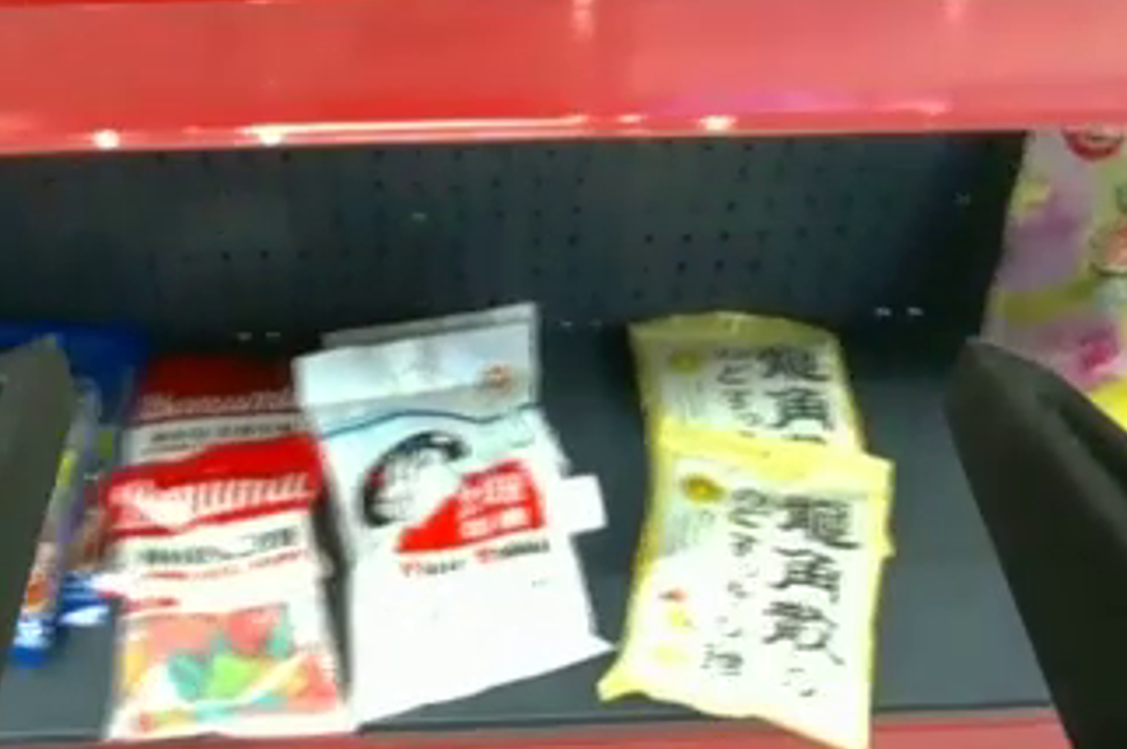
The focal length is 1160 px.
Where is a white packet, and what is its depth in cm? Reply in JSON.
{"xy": [470, 607], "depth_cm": 61.6}
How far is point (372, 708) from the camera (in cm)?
60.0
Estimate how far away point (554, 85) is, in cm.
29.6
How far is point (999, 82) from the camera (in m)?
0.299
